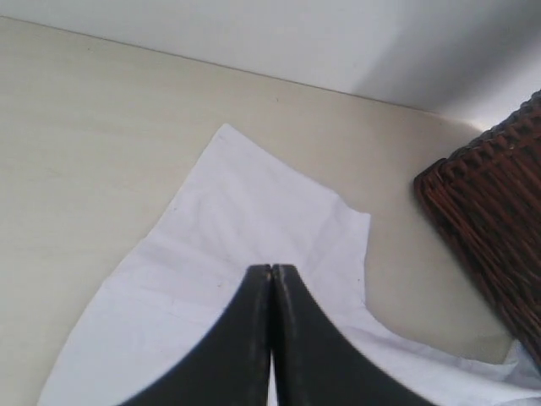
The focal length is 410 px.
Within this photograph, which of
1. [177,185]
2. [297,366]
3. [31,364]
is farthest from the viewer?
[177,185]

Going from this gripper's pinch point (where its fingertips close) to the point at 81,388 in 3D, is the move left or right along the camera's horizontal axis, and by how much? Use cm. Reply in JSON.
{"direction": "left", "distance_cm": 11.7}

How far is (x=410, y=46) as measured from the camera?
439 mm

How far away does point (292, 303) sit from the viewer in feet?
0.301

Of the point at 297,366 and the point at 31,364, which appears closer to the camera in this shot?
the point at 297,366

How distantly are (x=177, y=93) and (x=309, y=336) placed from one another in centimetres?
35.5

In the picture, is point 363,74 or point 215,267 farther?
point 363,74

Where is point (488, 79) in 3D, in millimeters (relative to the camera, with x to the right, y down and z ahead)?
(259, -124, 496)

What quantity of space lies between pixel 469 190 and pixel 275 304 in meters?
0.359

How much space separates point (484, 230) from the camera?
1.291ft

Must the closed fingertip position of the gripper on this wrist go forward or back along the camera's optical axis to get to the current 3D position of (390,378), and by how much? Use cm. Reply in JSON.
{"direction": "back", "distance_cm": 5.3}

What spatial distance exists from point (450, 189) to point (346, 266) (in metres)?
0.135

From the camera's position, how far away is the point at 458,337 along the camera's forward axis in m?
0.388

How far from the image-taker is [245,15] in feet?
1.276

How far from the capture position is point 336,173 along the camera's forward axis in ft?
1.408

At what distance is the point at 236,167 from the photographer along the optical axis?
1.262 ft

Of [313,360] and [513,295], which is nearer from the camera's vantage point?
[313,360]

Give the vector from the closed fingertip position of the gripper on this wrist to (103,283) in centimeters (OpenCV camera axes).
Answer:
(-11.7, 3.8, 17.3)

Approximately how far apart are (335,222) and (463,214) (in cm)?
12.6

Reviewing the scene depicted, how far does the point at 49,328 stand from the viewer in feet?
0.879

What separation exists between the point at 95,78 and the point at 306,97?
21.9 centimetres

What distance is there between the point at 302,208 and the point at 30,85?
254 mm

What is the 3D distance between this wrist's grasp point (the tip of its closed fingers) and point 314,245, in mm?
260

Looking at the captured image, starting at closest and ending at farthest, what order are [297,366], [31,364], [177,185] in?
1. [297,366]
2. [31,364]
3. [177,185]

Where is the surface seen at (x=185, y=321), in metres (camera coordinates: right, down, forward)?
(-0.060, 0.099, 0.302)

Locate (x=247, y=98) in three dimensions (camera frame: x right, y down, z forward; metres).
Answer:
(-0.023, -0.089, 0.434)

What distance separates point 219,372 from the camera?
6.7cm
